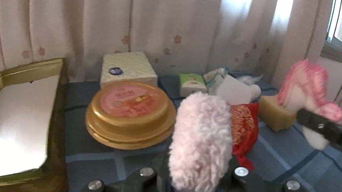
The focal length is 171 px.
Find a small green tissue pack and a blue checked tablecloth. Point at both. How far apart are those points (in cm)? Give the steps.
Small green tissue pack: pixel (192, 84), depth ≈ 31.5 cm
Blue checked tablecloth: pixel (115, 157), depth ≈ 17.5 cm
Offset in the image plane ≈ 12.8 cm
Depth offset = 31.5 − 17.5 = 14.0 cm
Straight-line distance = √(offset in the image plane² + depth offset²) = √(12.8² + 14.0²) = 19.0 cm
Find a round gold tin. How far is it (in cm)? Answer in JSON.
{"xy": [130, 117], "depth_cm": 16.9}
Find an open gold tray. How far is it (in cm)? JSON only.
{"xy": [56, 129], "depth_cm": 14.6}
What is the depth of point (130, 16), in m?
0.298
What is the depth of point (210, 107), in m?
0.092
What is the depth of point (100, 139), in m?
0.156
